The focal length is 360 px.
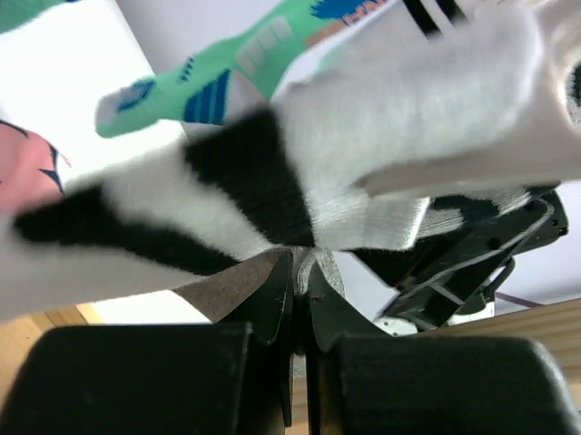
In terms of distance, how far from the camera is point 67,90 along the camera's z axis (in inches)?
20.06

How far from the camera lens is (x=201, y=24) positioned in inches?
27.85

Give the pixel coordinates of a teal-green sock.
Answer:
(228, 73)

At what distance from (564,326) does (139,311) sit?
48.9 centimetres

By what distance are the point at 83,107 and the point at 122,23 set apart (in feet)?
0.871

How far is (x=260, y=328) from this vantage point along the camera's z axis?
3.01 inches

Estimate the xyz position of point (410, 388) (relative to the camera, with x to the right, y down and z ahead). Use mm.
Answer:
(10, 15, 30)

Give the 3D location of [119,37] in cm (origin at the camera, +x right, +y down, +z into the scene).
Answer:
(-33.2, -34.1, 66.2)

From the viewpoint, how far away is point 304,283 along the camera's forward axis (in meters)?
0.111

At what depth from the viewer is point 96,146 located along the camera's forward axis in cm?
52.7

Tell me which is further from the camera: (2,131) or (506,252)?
(2,131)

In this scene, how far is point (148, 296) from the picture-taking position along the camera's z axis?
1.720ft

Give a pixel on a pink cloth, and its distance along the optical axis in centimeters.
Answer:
[27, 167], 32.6 centimeters

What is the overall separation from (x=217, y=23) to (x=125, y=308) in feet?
1.849

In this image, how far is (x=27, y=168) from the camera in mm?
326

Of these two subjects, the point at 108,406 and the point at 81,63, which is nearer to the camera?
the point at 108,406

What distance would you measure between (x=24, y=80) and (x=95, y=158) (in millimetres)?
124

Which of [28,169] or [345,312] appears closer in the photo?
[345,312]

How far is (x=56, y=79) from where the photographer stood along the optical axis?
0.500m
